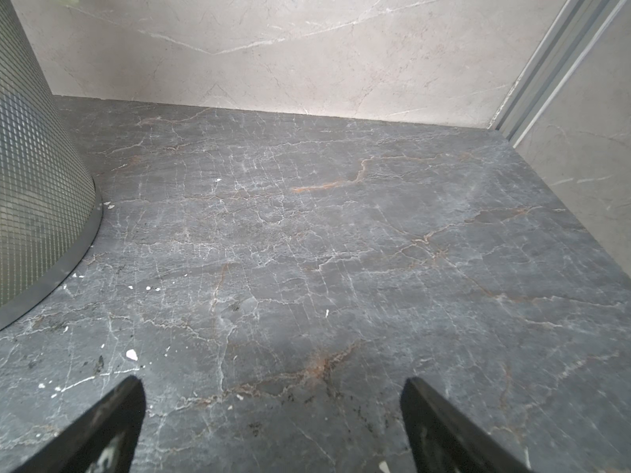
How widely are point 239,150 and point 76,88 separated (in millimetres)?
291

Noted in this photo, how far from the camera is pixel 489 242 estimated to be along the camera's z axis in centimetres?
27.7

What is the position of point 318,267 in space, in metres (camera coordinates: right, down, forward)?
(0.000, 0.024, 0.225)

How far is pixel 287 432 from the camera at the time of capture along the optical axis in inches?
5.89

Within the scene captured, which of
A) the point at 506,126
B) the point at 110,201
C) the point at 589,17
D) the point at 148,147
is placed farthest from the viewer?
the point at 506,126

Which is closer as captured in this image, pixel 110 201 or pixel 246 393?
pixel 246 393

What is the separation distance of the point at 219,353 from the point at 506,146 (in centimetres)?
44.2

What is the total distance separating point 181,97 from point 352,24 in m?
0.257

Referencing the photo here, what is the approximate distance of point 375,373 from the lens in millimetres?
180

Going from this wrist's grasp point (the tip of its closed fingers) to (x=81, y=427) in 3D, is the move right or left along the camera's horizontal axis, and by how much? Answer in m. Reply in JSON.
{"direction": "left", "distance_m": 0.048}

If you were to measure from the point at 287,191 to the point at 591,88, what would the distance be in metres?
0.388

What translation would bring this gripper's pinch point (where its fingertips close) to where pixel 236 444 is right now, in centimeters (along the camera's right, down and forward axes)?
(-3.1, 5.6, 4.7)

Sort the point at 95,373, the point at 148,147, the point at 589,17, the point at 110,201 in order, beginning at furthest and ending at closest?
the point at 589,17
the point at 148,147
the point at 110,201
the point at 95,373

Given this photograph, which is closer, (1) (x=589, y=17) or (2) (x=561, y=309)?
(2) (x=561, y=309)

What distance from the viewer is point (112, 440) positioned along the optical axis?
69 millimetres

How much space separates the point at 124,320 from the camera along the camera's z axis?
0.553ft

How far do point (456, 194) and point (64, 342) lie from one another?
14.76 inches

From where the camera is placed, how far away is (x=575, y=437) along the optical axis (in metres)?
0.180

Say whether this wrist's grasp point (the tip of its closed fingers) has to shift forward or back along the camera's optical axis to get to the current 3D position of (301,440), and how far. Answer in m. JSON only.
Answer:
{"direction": "forward", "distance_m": 0.055}

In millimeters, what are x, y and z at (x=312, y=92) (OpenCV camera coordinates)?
(-7, -202, 402)

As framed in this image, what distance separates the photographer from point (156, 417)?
0.459 ft

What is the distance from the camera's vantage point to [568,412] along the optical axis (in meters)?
0.189

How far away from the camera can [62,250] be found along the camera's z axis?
17.4 cm

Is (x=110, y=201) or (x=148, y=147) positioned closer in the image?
(x=110, y=201)

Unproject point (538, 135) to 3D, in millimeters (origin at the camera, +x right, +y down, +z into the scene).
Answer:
(308, -133, 423)

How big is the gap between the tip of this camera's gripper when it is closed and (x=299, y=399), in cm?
7.9

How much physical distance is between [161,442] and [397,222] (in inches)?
9.64
